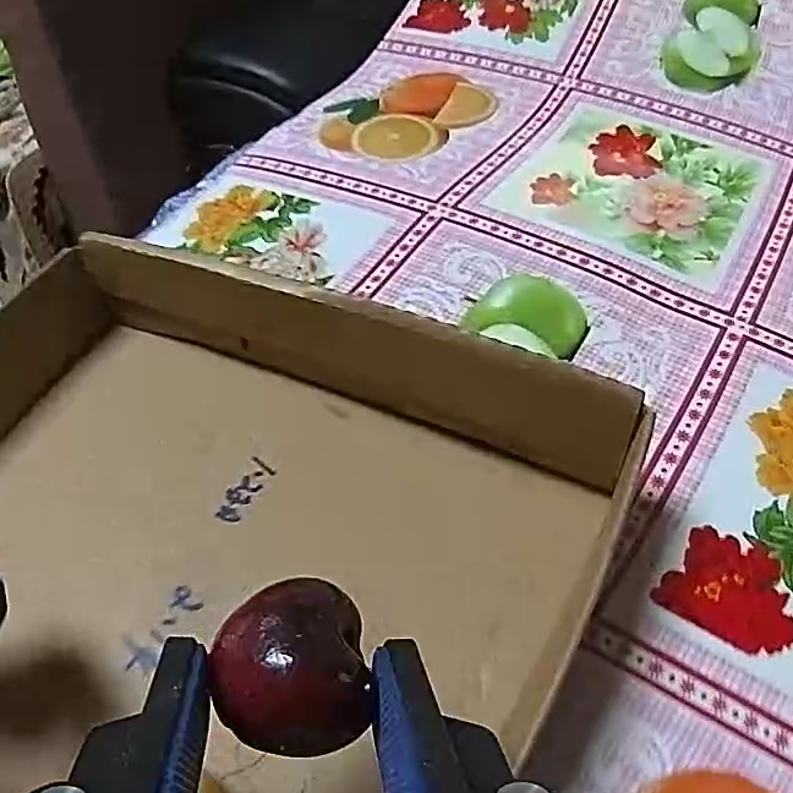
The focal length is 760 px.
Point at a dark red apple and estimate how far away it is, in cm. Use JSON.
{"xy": [288, 671], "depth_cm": 11.1}
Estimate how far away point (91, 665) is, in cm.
18.9
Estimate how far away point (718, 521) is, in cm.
17.7
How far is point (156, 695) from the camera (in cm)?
10.3
